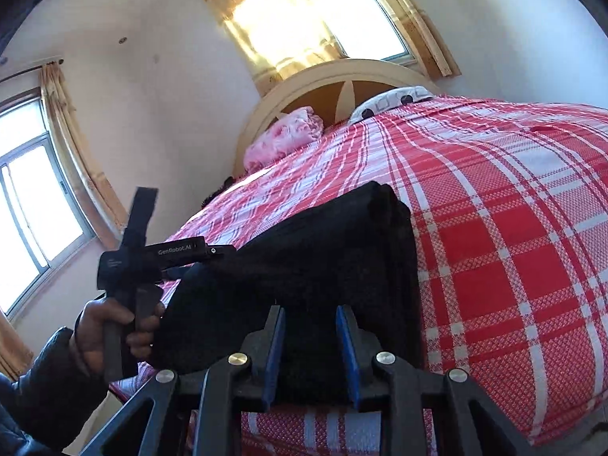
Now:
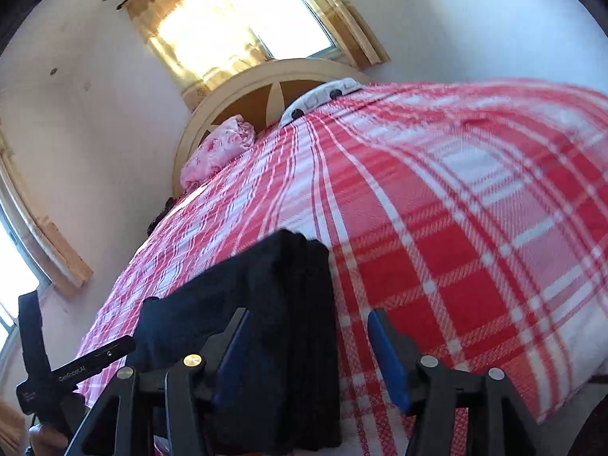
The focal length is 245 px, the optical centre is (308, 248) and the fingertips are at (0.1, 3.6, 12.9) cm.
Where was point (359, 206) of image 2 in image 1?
[439, 182]
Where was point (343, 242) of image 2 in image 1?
[424, 210]
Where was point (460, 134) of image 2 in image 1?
[529, 136]
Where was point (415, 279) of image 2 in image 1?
[491, 246]
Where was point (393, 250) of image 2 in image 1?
[471, 220]
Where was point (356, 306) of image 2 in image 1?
[435, 264]
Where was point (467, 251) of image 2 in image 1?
[536, 227]
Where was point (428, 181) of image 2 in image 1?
[502, 169]
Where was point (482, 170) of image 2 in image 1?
[549, 166]
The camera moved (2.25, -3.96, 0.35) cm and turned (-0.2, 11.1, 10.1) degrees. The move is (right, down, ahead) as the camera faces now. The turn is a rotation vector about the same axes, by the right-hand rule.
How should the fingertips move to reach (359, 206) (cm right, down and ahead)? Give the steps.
Same point in image 1: (439, 182)
Lens distortion: too large to triangulate
Estimated depth ≈ 20.5 cm
Right of the camera ≈ 4.4 cm
Down from the camera ≈ -3.6 cm
From the fingertips = (right, down, depth) − fingertips = (4.4, -3.6, 20.5) − (0.1, 3.6, 12.9) = (4.3, -7.2, 7.6) cm
Between the fingers? no
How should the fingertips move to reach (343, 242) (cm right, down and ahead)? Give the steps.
Same point in image 1: (424, 210)
Lens distortion: too large to triangulate
Estimated depth ≈ 18.8 cm
Right of the camera = (x − centre x) × depth / focal length = (343 − 308) × 18.8 / 245 = 2.7 cm
Down from the camera = (y − centre y) × depth / focal length = (242 − 248) × 18.8 / 245 = -0.5 cm
From the fingertips = (right, down, depth) − fingertips = (2.7, -0.5, 18.8) − (0.1, 3.6, 12.9) = (2.6, -4.1, 5.9) cm
Between the fingers? no
